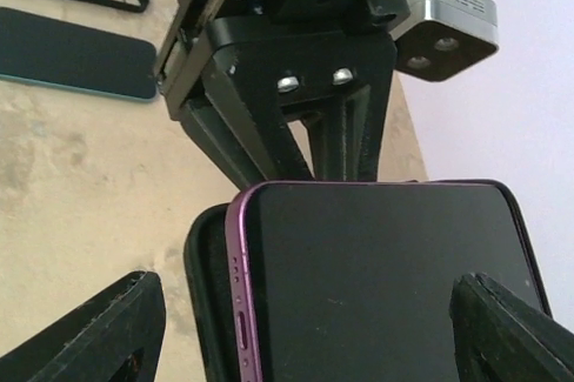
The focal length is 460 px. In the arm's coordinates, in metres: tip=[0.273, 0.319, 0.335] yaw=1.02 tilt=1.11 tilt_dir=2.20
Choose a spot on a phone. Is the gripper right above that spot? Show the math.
Phone: pixel (29, 48)
Spot straight below the gripper: (259, 309)
Error right in the picture ≈ -0.067 m
Error up in the picture ≈ 0.246 m
Picture right, in the arm's axes = (cos(yaw), sin(yaw)) = (cos(1.02), sin(1.02)) = (0.523, 0.852)
Picture up, in the arm's axes = (-sin(yaw), cos(yaw)) = (-0.852, 0.523)
Move = error right × picture right + error up × picture up = -0.067 × (0.523, 0.852) + 0.246 × (-0.852, 0.523) = (-0.245, 0.072) m
Goal = tip + move = (0.273, 0.319) + (-0.245, 0.072) = (0.028, 0.391) m
Distance to move = √((-0.245)² + 0.072²) = 0.255 m
Lined up (within 0.02 m)? 0.255 ≥ 0.02, so no
